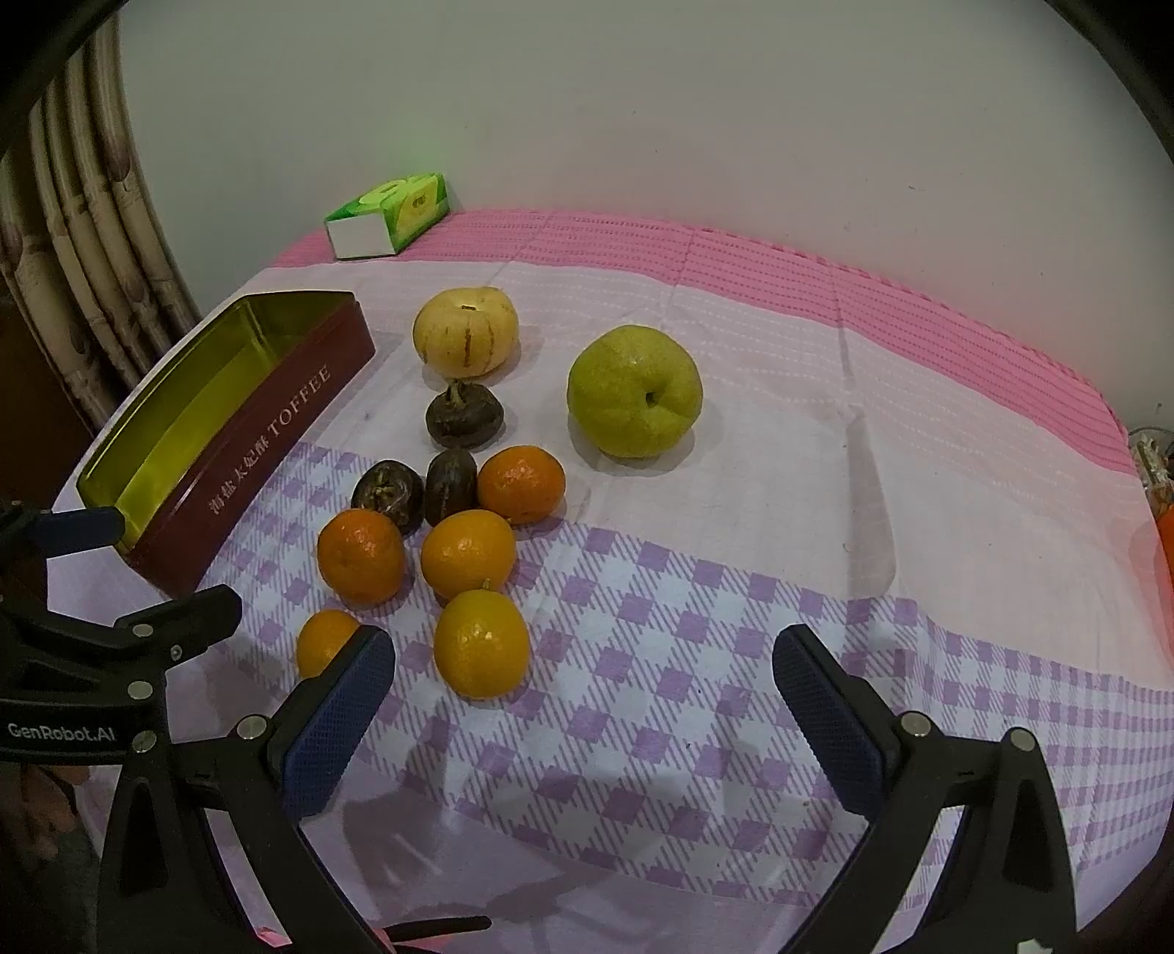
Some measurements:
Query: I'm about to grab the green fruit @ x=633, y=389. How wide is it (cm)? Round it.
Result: I'd put it at 6 centimeters.
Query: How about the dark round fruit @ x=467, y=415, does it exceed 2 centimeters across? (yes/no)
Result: Yes
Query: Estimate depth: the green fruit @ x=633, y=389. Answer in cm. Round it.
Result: The green fruit @ x=633, y=389 sits about 19 centimeters away.
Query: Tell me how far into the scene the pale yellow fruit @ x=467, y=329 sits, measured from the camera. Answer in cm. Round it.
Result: 22 centimeters from the camera.
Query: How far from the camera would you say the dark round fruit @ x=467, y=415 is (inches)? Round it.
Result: Around 8 inches.
